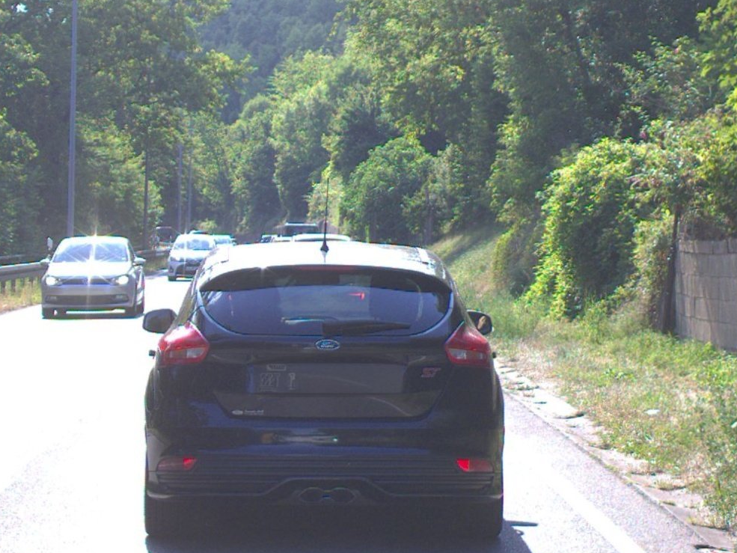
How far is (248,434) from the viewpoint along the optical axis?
11.8 metres

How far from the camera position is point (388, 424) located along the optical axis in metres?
11.9

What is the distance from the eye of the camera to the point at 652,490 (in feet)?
50.8

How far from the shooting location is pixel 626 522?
44.8 feet

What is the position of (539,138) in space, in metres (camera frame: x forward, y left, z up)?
(62.35, -4.16, 3.32)

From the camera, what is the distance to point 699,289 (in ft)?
107

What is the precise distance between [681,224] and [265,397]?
2274 cm

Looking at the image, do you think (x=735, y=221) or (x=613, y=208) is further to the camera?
(x=613, y=208)

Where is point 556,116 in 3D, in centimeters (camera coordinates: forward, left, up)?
(6130, -448, 380)

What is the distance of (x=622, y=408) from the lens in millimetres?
21850

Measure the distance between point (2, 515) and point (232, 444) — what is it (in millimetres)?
2291

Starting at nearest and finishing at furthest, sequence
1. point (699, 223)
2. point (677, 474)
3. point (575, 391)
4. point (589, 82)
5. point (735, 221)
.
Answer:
point (677, 474)
point (575, 391)
point (735, 221)
point (699, 223)
point (589, 82)

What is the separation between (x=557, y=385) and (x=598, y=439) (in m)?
6.67

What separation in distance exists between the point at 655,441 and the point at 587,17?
40.2 meters

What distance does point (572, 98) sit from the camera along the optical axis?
55.1 metres

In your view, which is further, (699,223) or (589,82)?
(589,82)

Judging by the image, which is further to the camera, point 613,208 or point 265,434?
point 613,208

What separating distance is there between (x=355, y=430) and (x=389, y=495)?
0.34 metres

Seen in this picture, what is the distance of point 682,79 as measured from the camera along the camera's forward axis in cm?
4819

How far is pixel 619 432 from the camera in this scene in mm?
19863

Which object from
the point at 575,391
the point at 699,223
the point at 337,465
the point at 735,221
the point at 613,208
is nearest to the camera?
the point at 337,465

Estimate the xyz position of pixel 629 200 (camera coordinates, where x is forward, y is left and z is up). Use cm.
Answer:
(3797, -387, 112)

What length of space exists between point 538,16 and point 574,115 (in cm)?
230
